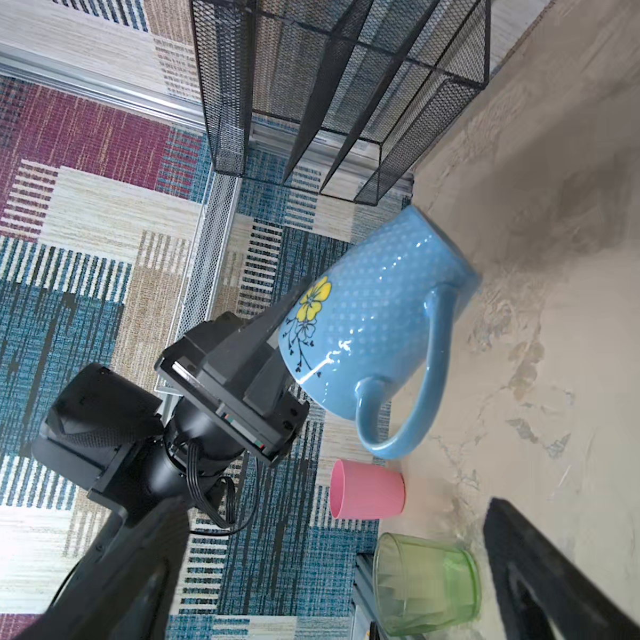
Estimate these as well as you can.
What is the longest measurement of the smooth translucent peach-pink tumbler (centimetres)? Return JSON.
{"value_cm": 12.1}

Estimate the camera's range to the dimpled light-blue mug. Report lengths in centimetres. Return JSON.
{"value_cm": 15.4}

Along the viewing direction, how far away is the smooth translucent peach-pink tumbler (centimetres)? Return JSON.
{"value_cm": 54.0}

